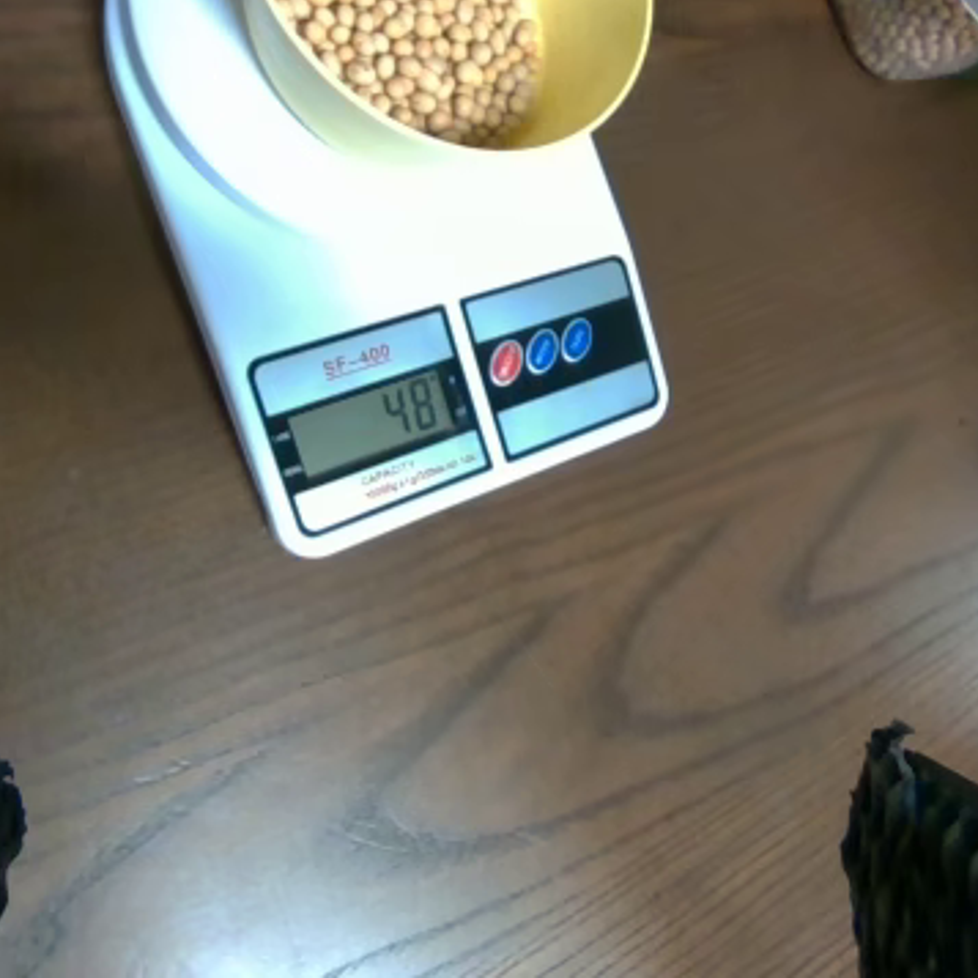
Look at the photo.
Q: what sideways move puts the gripper in line with the display? No need to be exact.
A: 3 cm to the left
Q: Move the jaws to point at the pale yellow bowl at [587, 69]: how far each way? No need to be exact.
A: 4 cm to the right, 7 cm up
Q: What is the remaining forward travel for the fingers to reach the white kitchen scale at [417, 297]? No need to be exact.
A: 21 cm
Q: Would the gripper still be short of the display after advancing 8.4 cm in the direction it points? (Y/N)
A: Y
